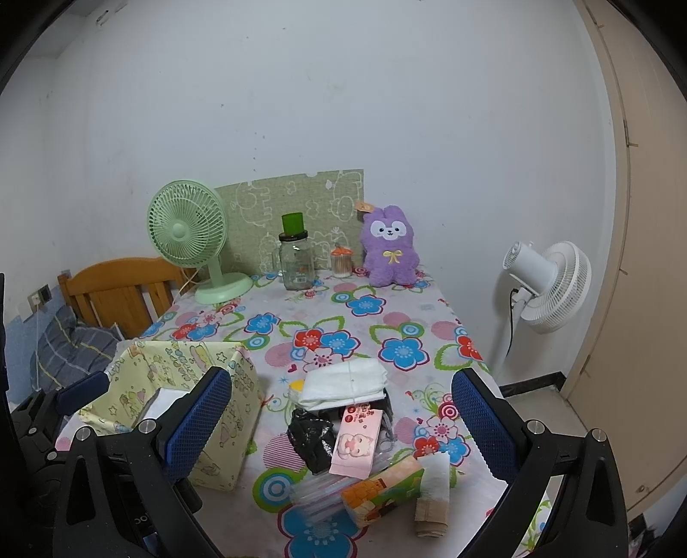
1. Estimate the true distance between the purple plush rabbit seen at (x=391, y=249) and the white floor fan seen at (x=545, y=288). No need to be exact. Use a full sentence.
Going straight from the purple plush rabbit seen at (x=391, y=249) to the white floor fan seen at (x=545, y=288) covers 0.47 m.
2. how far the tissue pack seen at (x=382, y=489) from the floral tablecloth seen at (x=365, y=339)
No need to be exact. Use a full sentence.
A straight line from the tissue pack seen at (x=382, y=489) to the floral tablecloth seen at (x=365, y=339) would be 0.30 m long.
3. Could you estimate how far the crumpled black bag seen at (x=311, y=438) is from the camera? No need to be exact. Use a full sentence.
Seen from the camera, the crumpled black bag seen at (x=311, y=438) lies at a depth of 0.25 m.
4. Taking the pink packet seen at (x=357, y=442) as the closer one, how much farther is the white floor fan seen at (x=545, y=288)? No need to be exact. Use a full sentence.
The range offset of the white floor fan seen at (x=545, y=288) beyond the pink packet seen at (x=357, y=442) is 0.36 m.
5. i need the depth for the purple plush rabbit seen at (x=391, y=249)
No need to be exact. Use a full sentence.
As far as I can tell, the purple plush rabbit seen at (x=391, y=249) is 0.63 m from the camera.
